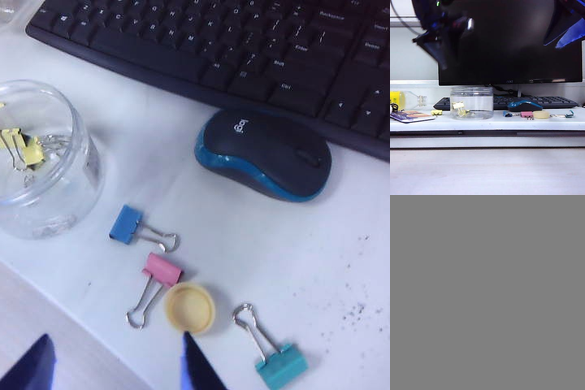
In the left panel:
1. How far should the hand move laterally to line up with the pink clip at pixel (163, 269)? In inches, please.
right 0.5 in
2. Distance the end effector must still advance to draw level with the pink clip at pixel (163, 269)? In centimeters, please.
12.5 cm
